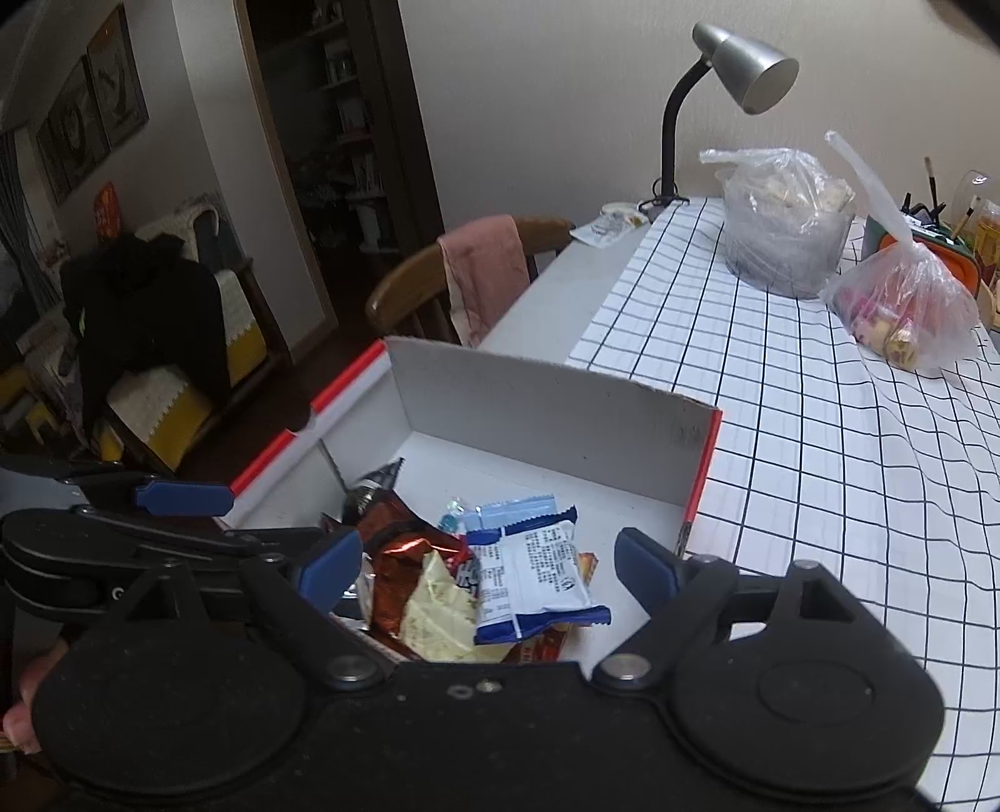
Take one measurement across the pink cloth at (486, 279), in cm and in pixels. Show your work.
Physical size: about 14.6 cm
Opposite edges: (448, 287), (528, 272)
Apparent size = sqrt((528 - 448)^2 + (287 - 272)^2) = 81 px
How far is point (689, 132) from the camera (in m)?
0.753
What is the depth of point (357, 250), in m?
3.053
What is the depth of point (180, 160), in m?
1.359
